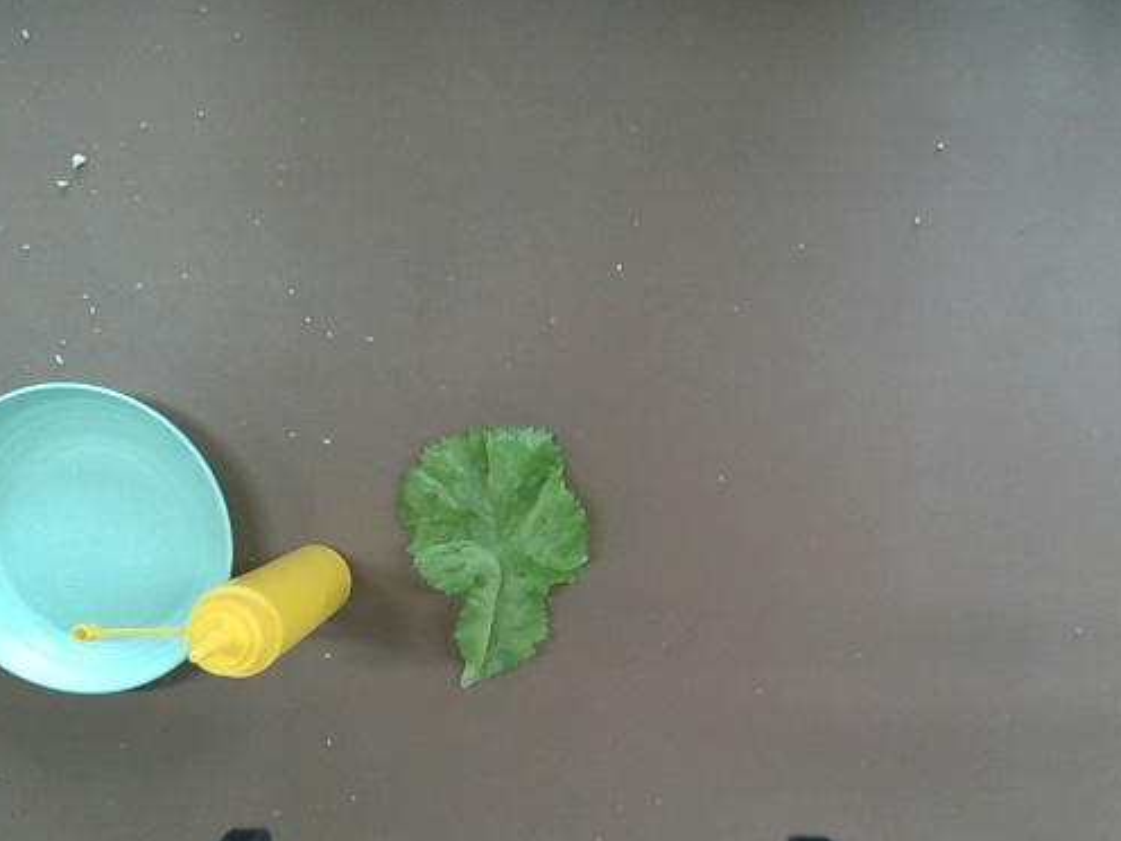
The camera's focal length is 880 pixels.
the green lettuce leaf span across ... 0.110m.
